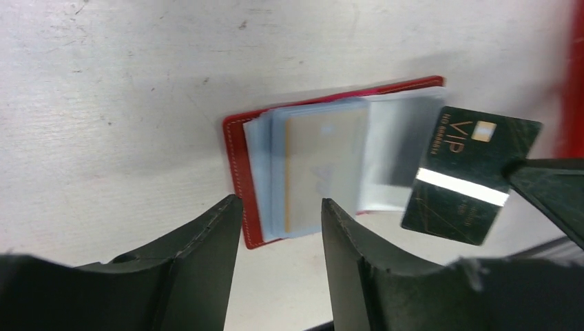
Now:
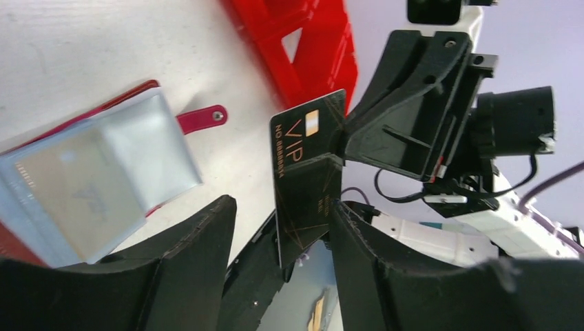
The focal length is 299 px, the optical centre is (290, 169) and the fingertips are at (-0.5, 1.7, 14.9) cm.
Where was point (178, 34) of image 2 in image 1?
[496, 29]
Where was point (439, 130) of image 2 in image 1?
out of view
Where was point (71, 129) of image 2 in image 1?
[343, 104]
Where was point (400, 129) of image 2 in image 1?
out of view
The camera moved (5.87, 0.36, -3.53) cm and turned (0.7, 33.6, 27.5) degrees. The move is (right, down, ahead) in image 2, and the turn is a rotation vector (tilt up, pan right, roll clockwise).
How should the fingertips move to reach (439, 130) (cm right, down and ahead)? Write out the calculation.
Same point in image 1: out of view, so can't triangulate
Estimated depth ≈ 20.2 cm
Right of the camera = (x − centre x) × depth / focal length = (439 − 290) × 20.2 / 299 = 10.1 cm
Down from the camera = (y − centre y) × depth / focal length = (130 − 169) × 20.2 / 299 = -2.6 cm
From the fingertips = (right, down, depth) − fingertips = (10.1, -2.6, 20.2) − (-0.5, 1.7, 14.9) = (10.6, -4.3, 5.3) cm
Between the fingers? no
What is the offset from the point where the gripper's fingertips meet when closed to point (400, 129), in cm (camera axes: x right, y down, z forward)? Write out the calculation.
Same point in image 1: out of view, so can't triangulate
Estimated depth ≈ 19.4 cm
Right of the camera = (x − centre x) × depth / focal length = (400 − 290) × 19.4 / 299 = 7.1 cm
Down from the camera = (y − centre y) × depth / focal length = (129 − 169) × 19.4 / 299 = -2.6 cm
From the fingertips = (right, down, depth) − fingertips = (7.1, -2.6, 19.4) − (-0.5, 1.7, 14.9) = (7.6, -4.3, 4.5) cm
Between the fingers? no
